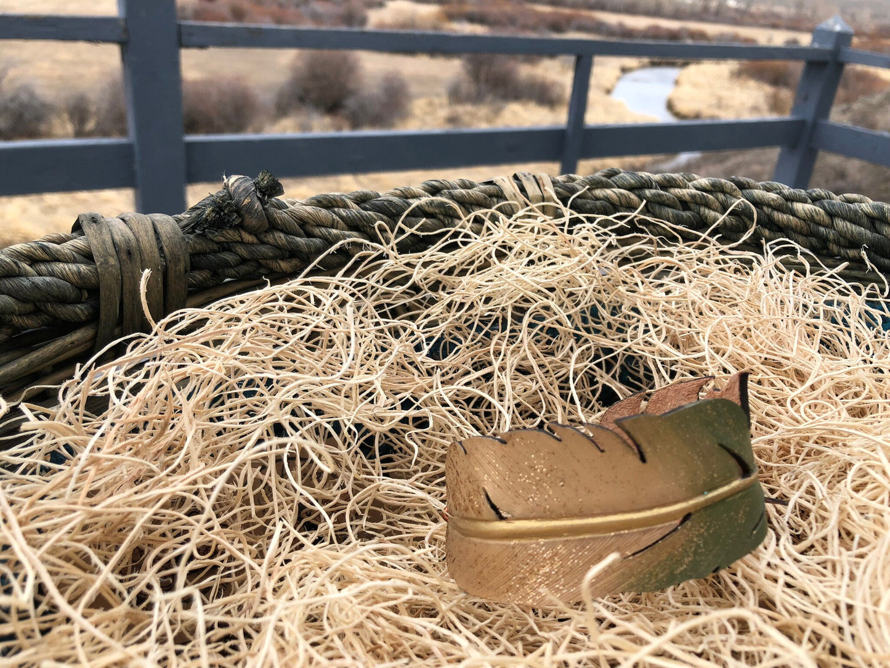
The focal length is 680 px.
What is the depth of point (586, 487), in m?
0.28
